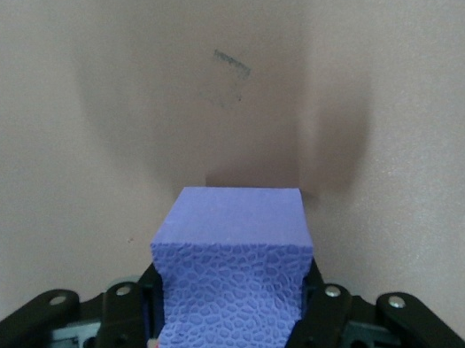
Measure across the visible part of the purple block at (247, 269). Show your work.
Actual size ≈ 5.6 cm
Endpoints: (157, 269), (308, 269)
Size in the image = 308 - 157 = 151 px
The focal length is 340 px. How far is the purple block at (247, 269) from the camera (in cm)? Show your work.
Distance from the camera = focal length · actual size / size in the image = 340 · 5.6 / 151 = 12.6 cm
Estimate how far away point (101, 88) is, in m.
0.180
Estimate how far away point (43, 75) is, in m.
0.185
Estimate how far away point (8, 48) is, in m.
0.184
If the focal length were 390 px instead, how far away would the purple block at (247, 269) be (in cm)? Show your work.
Distance from the camera = focal length · actual size / size in the image = 390 · 5.6 / 151 = 14.5 cm
